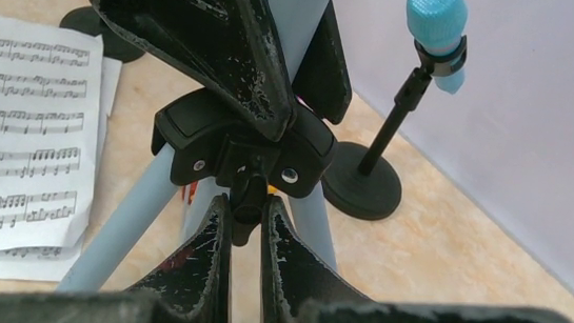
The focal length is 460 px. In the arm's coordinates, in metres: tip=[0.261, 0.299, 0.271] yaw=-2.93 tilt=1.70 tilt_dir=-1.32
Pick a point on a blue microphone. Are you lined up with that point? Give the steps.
Blue microphone: pixel (435, 0)
Spot straight below the gripper: (248, 207)
Gap right in the picture ~ 0.136 m
Gap up in the picture ~ 0.219 m
Picture right, in the arm's axes = (cos(yaw), sin(yaw)) = (cos(-2.93), sin(-2.93)) = (-0.978, -0.210)
Picture up, in the arm's axes = (-sin(yaw), cos(yaw)) = (0.210, -0.978)
Move = gap right * picture right + gap up * picture up = 0.136 * (-0.978, -0.210) + 0.219 * (0.210, -0.978) = (-0.087, -0.243) m
Goal = tip + move = (0.261, 0.299) + (-0.087, -0.243) = (0.174, 0.056) m
Length of the move = sqrt((-0.087)**2 + (-0.243)**2) = 0.258 m
Lined up (within 0.02 m)? 0.258 >= 0.02, so no
